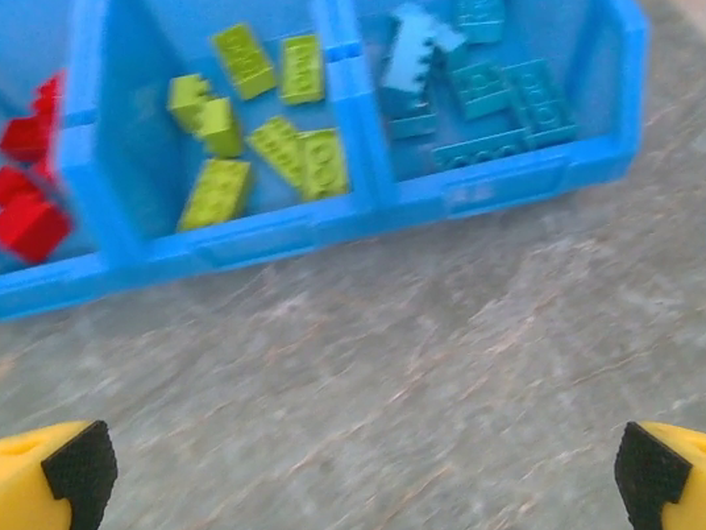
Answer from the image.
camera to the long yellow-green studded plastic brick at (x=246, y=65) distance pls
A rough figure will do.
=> 16 inches
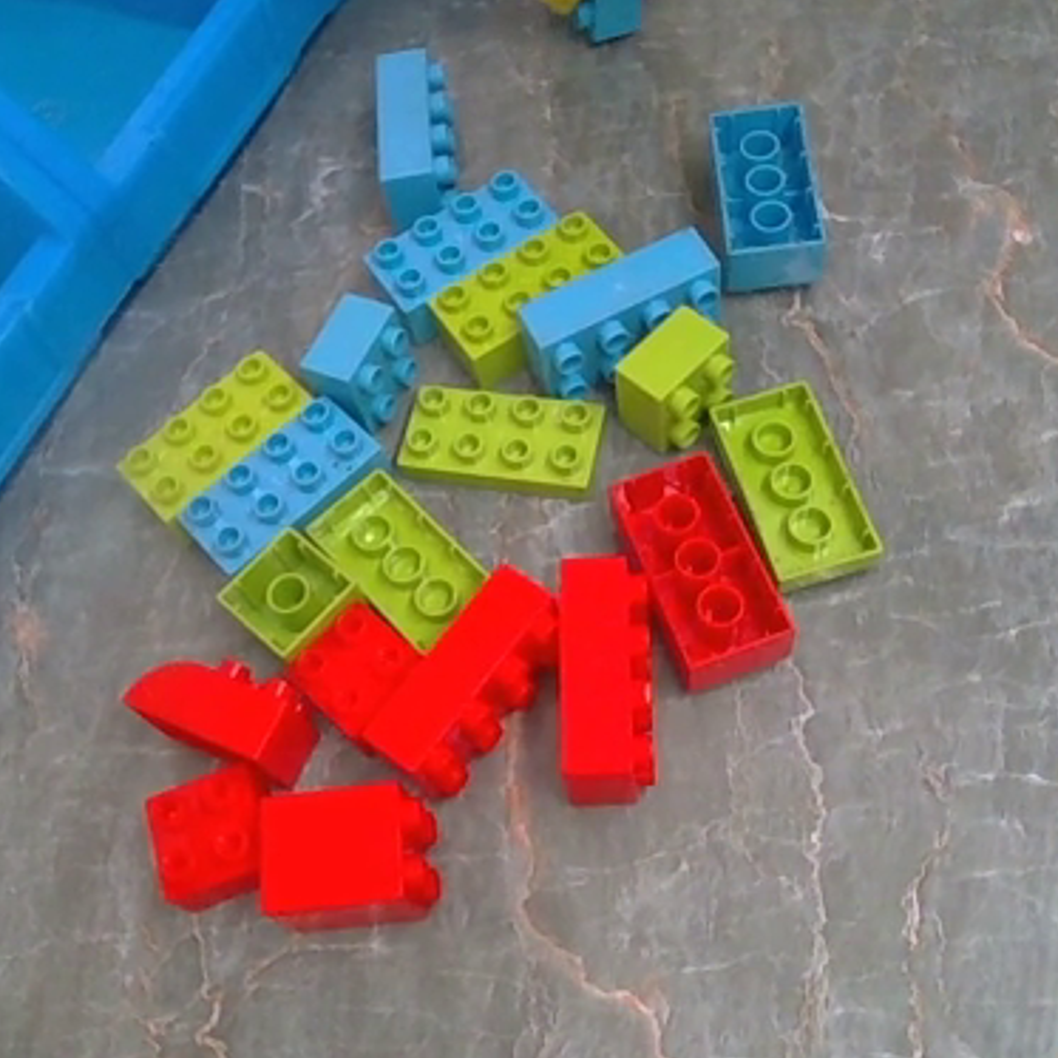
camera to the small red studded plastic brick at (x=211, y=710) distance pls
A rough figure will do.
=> 12 inches
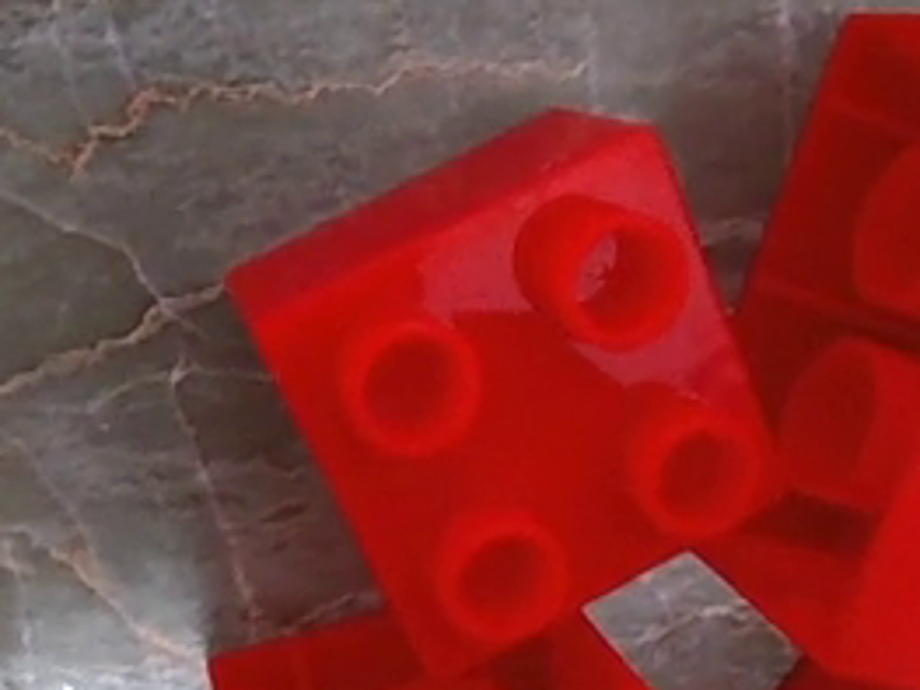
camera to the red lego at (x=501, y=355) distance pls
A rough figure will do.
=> 4 inches
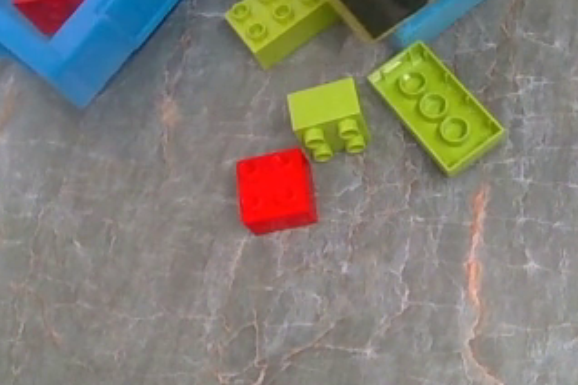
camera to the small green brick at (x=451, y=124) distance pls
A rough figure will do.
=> 13 inches
